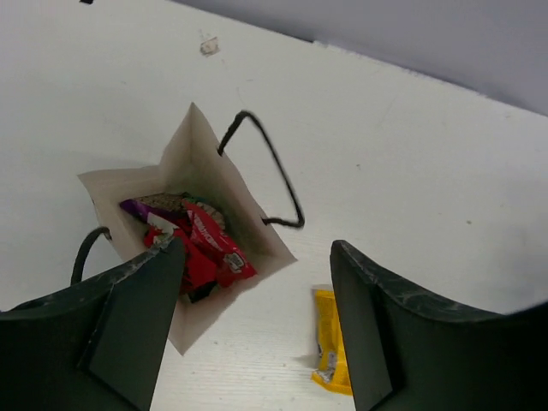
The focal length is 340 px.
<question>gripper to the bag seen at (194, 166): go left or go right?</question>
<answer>left</answer>
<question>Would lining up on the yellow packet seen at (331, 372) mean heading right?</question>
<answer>yes</answer>
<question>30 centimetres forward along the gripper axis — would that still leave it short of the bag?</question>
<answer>no</answer>
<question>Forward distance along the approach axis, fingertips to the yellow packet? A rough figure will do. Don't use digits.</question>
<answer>two centimetres</answer>
